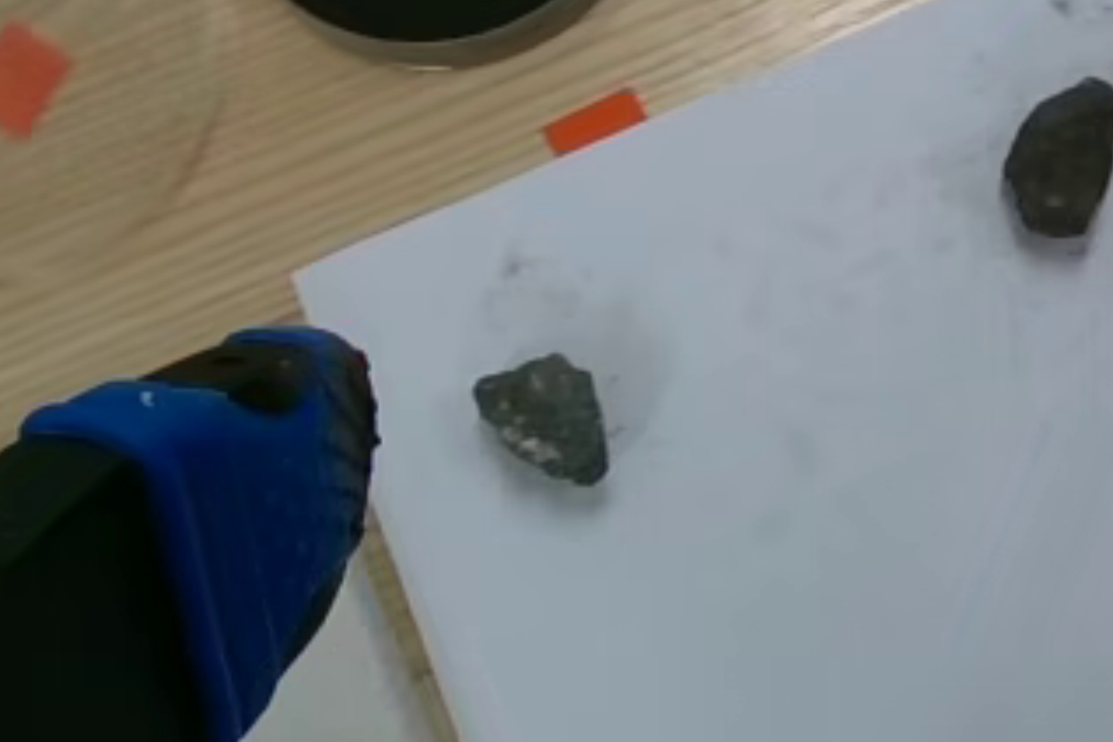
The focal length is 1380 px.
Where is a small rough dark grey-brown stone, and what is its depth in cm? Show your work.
Position in the image: (544, 411)
Edge pixels: (525, 362), (565, 482)
Span in pixels = √((565 - 525)² + (482 - 362)²) = 126 px
True span ≈ 2.3 cm
Distance from the camera = focal length · true span / span in pixels = 1380 · 2.3 / 126 = 25.2 cm
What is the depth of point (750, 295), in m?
0.27
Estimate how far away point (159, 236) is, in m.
0.28
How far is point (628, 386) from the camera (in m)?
0.26
